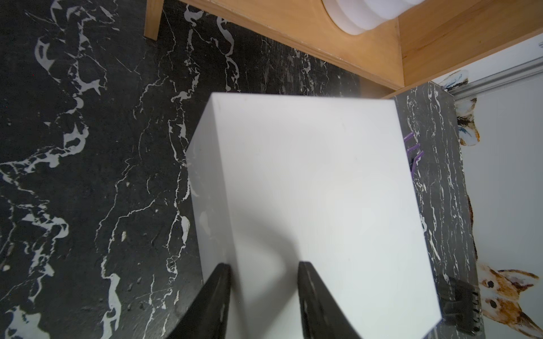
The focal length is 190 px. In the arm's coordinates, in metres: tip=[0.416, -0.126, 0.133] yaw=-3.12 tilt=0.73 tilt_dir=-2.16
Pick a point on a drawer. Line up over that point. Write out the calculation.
Drawer: pixel (309, 191)
Going straight down, the gripper lands at: (265, 273)
Error right in the picture ≈ 0.027 m
Error up in the picture ≈ 0.038 m
Picture right, in the arm's axes = (cos(yaw), sin(yaw)) = (cos(-3.12), sin(-3.12)) = (-1.000, -0.022)
Picture up, in the arm's axes = (-sin(yaw), cos(yaw)) = (0.022, -1.000)
Move = error right × picture right + error up × picture up = 0.027 × (-1.000, -0.022) + 0.038 × (0.022, -1.000) = (-0.026, -0.039) m
New position = tip + move = (0.416, -0.126) + (-0.026, -0.039) = (0.390, -0.165) m
Length of the move = √((-0.026)² + (-0.039)²) = 0.047 m
Lined up before the move (within 0.02 m)? 0.047 ≥ 0.02, so no
